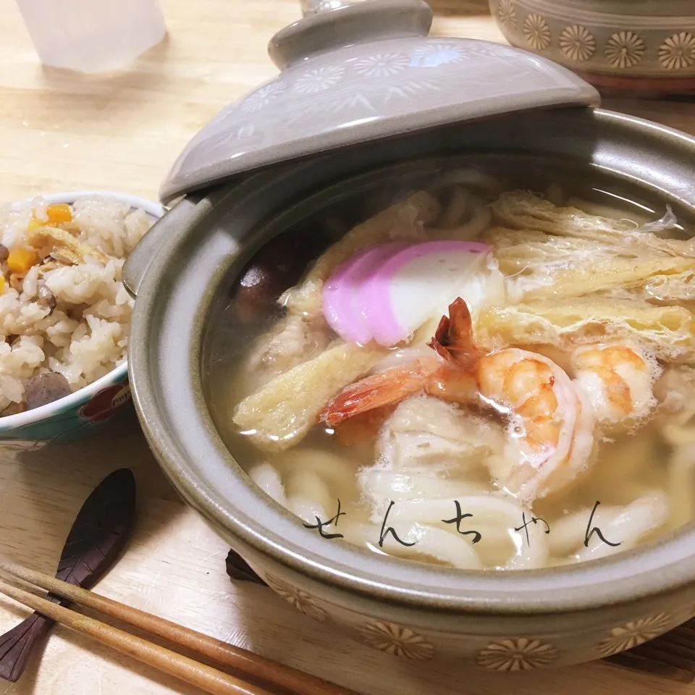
What is the true length of the shrimp tail at pixel (376, 392), not its size in pixels? Round it. It measures roughly 0.04 meters.
Please estimate the real-world length of the fried tofu strip at pixel (358, 238), taking its longest visible dimension. Round it. Around 0.07 meters, longest side.
